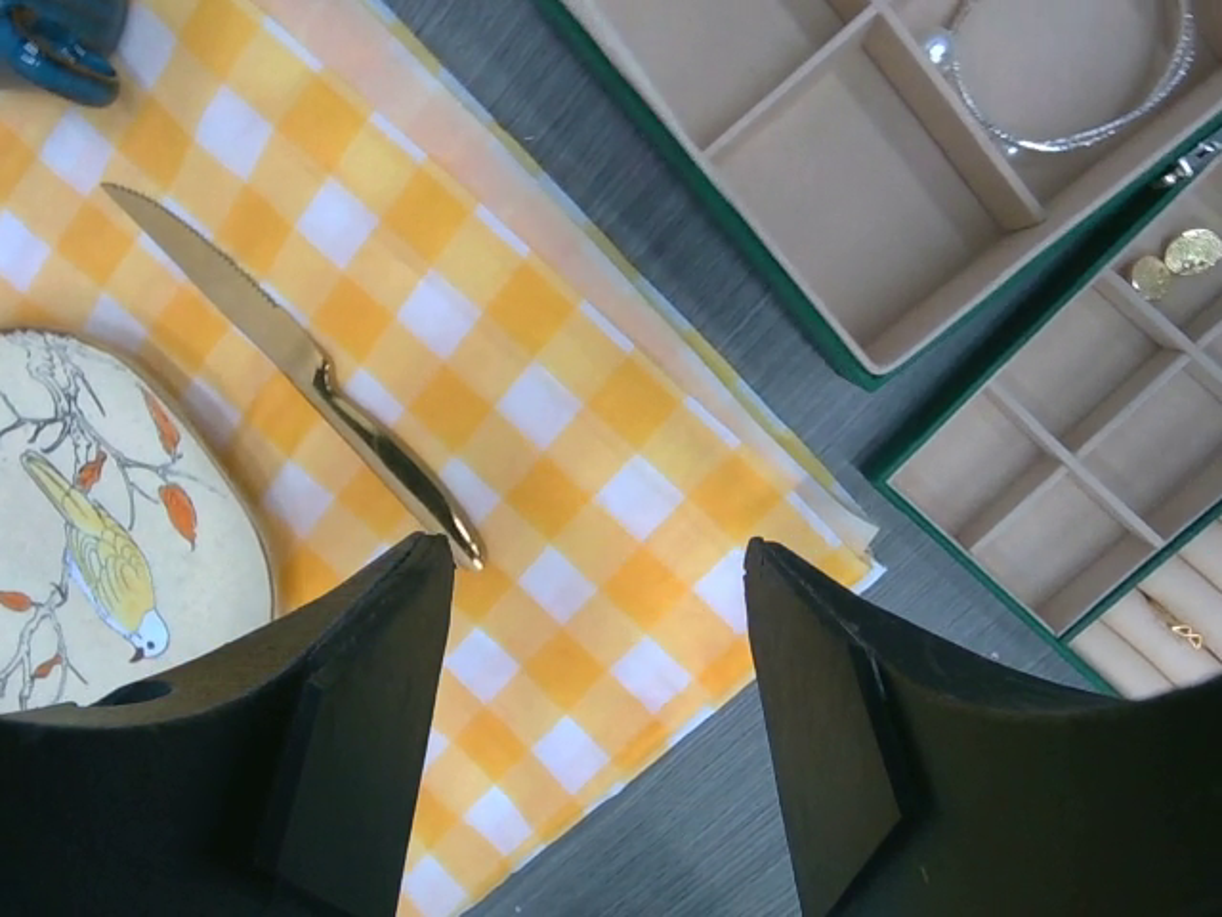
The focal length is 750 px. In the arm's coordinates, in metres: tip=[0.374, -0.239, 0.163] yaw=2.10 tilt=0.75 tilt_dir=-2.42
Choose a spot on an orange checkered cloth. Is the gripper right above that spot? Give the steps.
Orange checkered cloth: at (617, 505)
Where the gripper would land: (662, 458)
Gap right in the picture: about -0.017 m
Gap up in the picture: about -0.019 m
Picture right, in the arm's axes = (cos(yaw), sin(yaw)) = (cos(2.10), sin(2.10)) = (-0.505, 0.863)
Picture up, in the arm's axes = (-sin(yaw), cos(yaw)) = (-0.863, -0.505)
Move = gap right * picture right + gap up * picture up = -0.017 * (-0.505, 0.863) + (-0.019) * (-0.863, -0.505) = (0.025, -0.005) m
Target = tip + move = (0.374, -0.239) + (0.025, -0.005) = (0.399, -0.244) m
Distance to move = sqrt(0.025^2 + (-0.005)^2) = 0.025 m
Lined up (within 0.02 m)? 0.025 >= 0.02, so no
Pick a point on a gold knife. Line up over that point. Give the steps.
Gold knife: at (210, 268)
Where the gripper would land: (662, 458)
Gap right in the picture: about -0.182 m
Gap up in the picture: about 0.073 m
Picture right, in the arm's axes = (cos(yaw), sin(yaw)) = (cos(2.10), sin(2.10)) = (-0.505, 0.863)
Picture up, in the arm's axes = (-sin(yaw), cos(yaw)) = (-0.863, -0.505)
Move = gap right * picture right + gap up * picture up = -0.182 * (-0.505, 0.863) + 0.073 * (-0.863, -0.505) = (0.029, -0.194) m
Target = tip + move = (0.374, -0.239) + (0.029, -0.194) = (0.403, -0.433) m
Distance to move = sqrt(0.029^2 + (-0.194)^2) = 0.196 m
Already lined up (within 0.02 m)? 0.196 >= 0.02, so no
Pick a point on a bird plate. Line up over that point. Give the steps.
Bird plate: at (134, 558)
Where the gripper would land: (662, 458)
Gap right in the picture: about -0.228 m
Gap up in the picture: about -0.050 m
Picture right, in the arm's axes = (cos(yaw), sin(yaw)) = (cos(2.10), sin(2.10)) = (-0.505, 0.863)
Picture up, in the arm's axes = (-sin(yaw), cos(yaw)) = (-0.863, -0.505)
Move = gap right * picture right + gap up * picture up = -0.228 * (-0.505, 0.863) + (-0.050) * (-0.863, -0.505) = (0.158, -0.172) m
Target = tip + move = (0.374, -0.239) + (0.158, -0.172) = (0.532, -0.411) m
Distance to move = sqrt(0.158^2 + (-0.172)^2) = 0.234 m
Already lined up (within 0.02 m)? 0.234 >= 0.02, so no
